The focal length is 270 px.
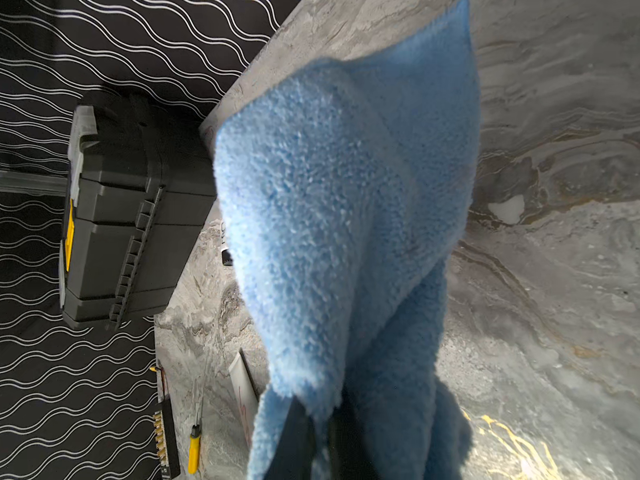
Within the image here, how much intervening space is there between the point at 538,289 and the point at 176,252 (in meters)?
0.555

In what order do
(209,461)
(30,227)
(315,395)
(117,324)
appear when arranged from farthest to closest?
(30,227) > (117,324) > (209,461) > (315,395)

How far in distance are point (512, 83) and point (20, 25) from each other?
1.924 ft

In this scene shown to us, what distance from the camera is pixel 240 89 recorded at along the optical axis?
1.449 ft

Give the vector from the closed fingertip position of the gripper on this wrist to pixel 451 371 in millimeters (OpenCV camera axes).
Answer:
(103, 49, 118)

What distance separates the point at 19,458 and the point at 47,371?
5.98 inches

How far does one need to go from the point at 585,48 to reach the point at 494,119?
0.056 m

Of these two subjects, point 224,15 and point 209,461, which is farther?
point 209,461

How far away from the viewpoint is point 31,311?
0.631 meters

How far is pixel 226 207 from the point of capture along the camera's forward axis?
0.272 feet

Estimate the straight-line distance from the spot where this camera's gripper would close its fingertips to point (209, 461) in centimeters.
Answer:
56.5

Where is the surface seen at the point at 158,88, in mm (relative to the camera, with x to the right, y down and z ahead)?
(-285, -250, 476)

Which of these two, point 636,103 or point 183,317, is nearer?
point 636,103

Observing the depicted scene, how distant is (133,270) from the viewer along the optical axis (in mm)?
491

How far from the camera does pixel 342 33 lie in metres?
0.292

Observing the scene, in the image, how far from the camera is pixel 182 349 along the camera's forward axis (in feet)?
1.972

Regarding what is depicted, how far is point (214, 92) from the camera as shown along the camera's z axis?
0.499 meters

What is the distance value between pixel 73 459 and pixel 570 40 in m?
1.031

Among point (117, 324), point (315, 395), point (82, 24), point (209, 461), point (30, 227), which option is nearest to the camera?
point (315, 395)

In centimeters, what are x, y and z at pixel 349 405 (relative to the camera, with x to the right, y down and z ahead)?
(0.8, 4.4, 7.7)

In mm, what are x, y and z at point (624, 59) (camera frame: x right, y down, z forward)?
(175, -97, 149)

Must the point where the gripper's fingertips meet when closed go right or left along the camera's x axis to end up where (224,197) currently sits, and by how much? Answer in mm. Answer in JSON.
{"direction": "left", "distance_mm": 32}

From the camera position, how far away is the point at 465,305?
0.680 ft

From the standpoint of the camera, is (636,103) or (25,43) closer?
(636,103)

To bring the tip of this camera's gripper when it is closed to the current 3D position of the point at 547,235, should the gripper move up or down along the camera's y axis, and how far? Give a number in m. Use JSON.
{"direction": "up", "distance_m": 0.052}

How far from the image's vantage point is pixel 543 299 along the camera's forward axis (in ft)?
0.573

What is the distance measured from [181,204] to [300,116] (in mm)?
437
